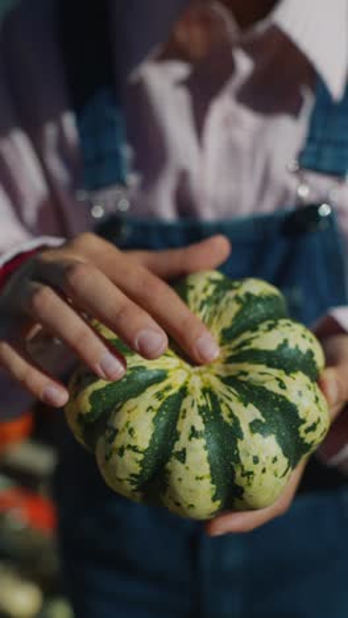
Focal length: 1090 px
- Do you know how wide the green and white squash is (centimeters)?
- about 13.5 centimetres
